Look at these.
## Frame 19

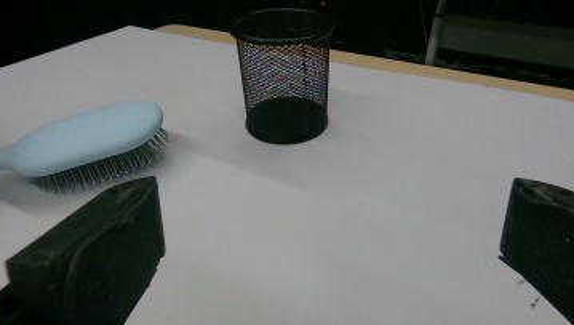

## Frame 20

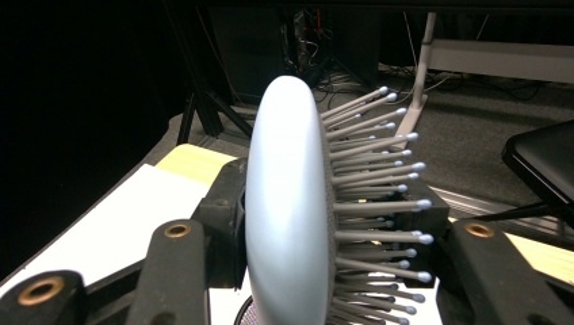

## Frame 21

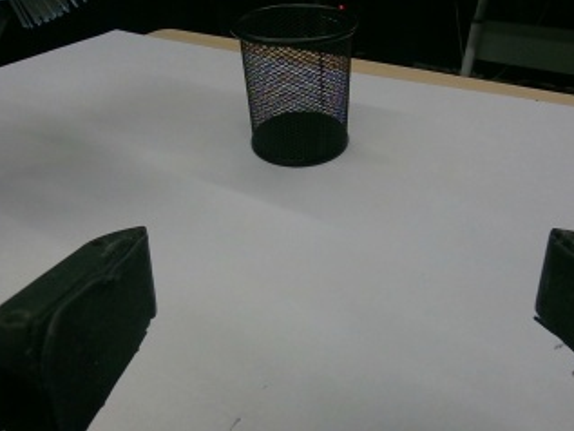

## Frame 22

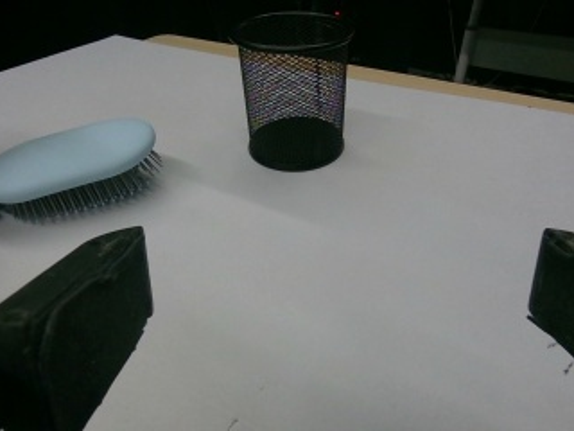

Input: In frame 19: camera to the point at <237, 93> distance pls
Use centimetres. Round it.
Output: Roughly 41 centimeters.
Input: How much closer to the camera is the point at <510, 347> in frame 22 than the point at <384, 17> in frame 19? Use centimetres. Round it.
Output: 148 centimeters.
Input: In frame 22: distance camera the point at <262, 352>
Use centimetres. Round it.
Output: Roughly 19 centimeters.
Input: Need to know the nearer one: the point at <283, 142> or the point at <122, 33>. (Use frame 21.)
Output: The point at <283, 142>.
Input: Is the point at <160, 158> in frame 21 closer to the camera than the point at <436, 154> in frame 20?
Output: Yes.
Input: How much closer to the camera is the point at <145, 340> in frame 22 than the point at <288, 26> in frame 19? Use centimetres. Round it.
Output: 12 centimeters.
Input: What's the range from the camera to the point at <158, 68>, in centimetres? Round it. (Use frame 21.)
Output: Roughly 49 centimeters.
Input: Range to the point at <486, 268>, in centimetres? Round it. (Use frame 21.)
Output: Roughly 22 centimeters.
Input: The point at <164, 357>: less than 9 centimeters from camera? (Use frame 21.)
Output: No.
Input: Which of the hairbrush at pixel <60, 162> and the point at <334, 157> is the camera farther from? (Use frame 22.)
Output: The point at <334, 157>.
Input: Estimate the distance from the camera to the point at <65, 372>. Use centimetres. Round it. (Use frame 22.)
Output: Roughly 6 centimeters.
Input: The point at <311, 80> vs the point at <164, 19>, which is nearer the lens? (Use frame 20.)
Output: The point at <164, 19>.
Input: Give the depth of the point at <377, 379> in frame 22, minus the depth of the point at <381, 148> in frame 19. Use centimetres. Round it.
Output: -13 centimeters.
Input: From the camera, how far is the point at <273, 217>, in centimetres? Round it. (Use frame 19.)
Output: Roughly 25 centimeters.
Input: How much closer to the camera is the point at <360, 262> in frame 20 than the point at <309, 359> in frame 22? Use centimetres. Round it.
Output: 11 centimeters.
